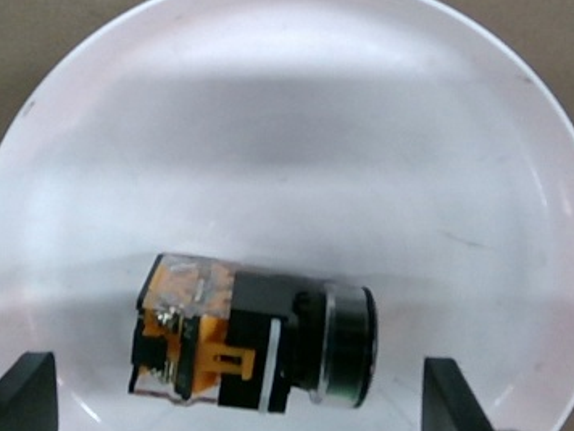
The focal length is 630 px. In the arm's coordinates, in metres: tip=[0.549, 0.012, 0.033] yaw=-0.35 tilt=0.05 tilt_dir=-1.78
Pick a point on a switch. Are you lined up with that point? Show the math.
Switch: pixel (249, 352)
Where the gripper would land: (245, 366)
Gap right in the image ≈ 0.001 m
Gap up in the image ≈ 0.004 m
Image right, in the arm's axes = (cos(yaw), sin(yaw)) = (cos(-0.35), sin(-0.35)) = (0.939, -0.343)
Image up, in the arm's axes = (-sin(yaw), cos(yaw)) = (0.343, 0.939)
Move = gap right × image right + gap up × image up = 0.001 × (0.939, -0.343) + 0.004 × (0.343, 0.939) = (0.002, 0.003) m
Goal = tip + move = (0.549, 0.012) + (0.002, 0.003) = (0.551, 0.015) m
Distance to move = √(0.002² + 0.003²) = 0.004 m
Lined up (within 0.02 m)? 0.004 < 0.02, so yes
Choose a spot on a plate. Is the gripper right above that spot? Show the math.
Plate: pixel (297, 96)
Where the gripper would land: (245, 366)
Gap right in the image ≈ 0.015 m
Gap up in the image ≈ 0.069 m
Image right, in the arm's axes = (cos(yaw), sin(yaw)) = (cos(-0.35), sin(-0.35)) = (0.939, -0.343)
Image up, in the arm's axes = (-sin(yaw), cos(yaw)) = (0.343, 0.939)
Move = gap right × image right + gap up × image up = 0.015 × (0.939, -0.343) + 0.069 × (0.343, 0.939) = (0.038, 0.060) m
Goal = tip + move = (0.549, 0.012) + (0.038, 0.060) = (0.587, 0.072) m
Distance to move = √(0.038² + 0.060²) = 0.071 m
Lined up (within 0.02 m)? 0.071 ≥ 0.02, so no
